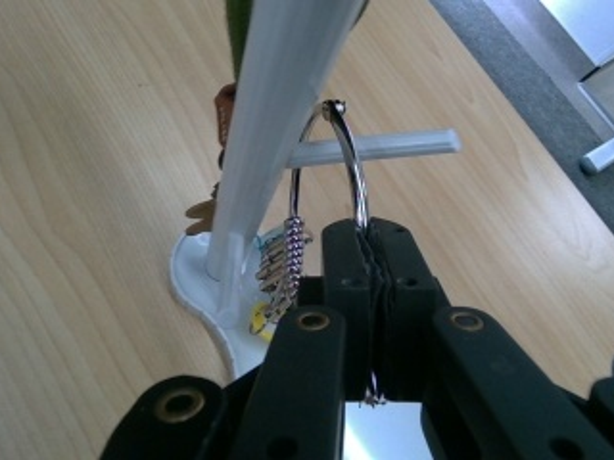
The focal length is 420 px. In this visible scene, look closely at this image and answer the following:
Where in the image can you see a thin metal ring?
(355, 169)

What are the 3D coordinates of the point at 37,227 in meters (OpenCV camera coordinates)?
(-0.149, -0.002, 0.236)

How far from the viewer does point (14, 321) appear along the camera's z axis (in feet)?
0.710

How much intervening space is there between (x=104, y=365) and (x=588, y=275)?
0.354 metres

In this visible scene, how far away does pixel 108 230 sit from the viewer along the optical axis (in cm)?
24.5

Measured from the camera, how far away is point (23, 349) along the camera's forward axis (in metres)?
0.213

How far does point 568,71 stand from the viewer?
1517 mm

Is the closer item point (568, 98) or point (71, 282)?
point (71, 282)

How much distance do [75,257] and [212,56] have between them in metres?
0.172

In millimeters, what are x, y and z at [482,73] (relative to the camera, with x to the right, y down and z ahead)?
(166, -148, 384)

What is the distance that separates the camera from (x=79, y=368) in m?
0.216

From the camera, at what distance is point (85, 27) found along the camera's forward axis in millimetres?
292

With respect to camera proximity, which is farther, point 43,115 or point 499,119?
point 499,119

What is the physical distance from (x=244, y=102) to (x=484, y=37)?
5.363 ft

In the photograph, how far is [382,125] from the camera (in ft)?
1.073

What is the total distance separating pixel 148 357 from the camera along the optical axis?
0.740 ft

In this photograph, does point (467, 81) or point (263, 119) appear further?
point (467, 81)

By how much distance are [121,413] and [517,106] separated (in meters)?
1.496
